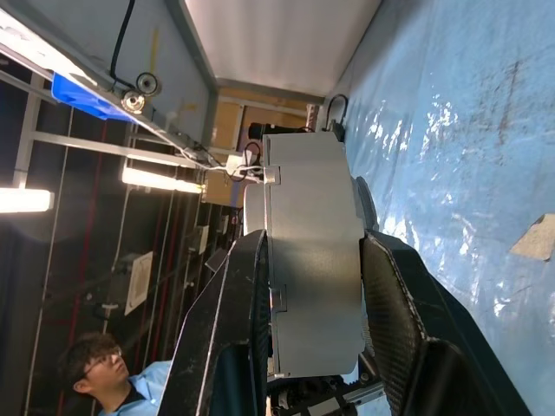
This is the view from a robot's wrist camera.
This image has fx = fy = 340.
### I'm wondering how far the point at (408, 219) is from the point at pixel (312, 261). Round it.
0.29 m.

### What's the depth to the point at pixel (312, 261)? Round it.
0.09 m.

### Tell me the distance from the viewpoint to the point at (246, 294). Round it.
0.07 m.

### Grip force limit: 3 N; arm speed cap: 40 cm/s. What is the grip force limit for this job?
3 N

### Find the depth of the point at (412, 137). Round it.
0.38 m.

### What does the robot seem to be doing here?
It seems to be gripping or about to grip a grey boxy object.

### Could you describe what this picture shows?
A grey box-shaped object sits between two black gripper fingers, with a shiny blue plastic-covered surface on one side and a person with glasses in a workshop-like space on the other.

